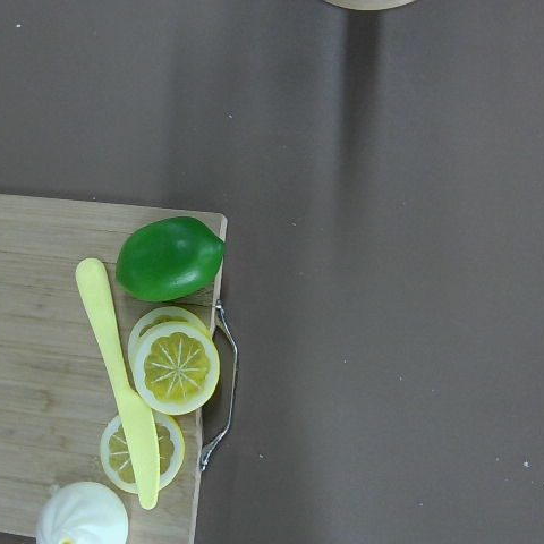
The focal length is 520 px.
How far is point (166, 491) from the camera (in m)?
0.355
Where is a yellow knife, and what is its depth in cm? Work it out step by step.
Pixel: (137, 416)
Edges: (89, 259), (157, 496)
Size in the image = √((157 − 89)² + (496 − 259)²) = 247 px
Real size ≈ 16.7 cm
Distance = focal length × real size ÷ size in the image = 520 × 16.7 ÷ 247 = 35.2 cm
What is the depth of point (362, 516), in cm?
35.7
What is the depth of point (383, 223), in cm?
36.6
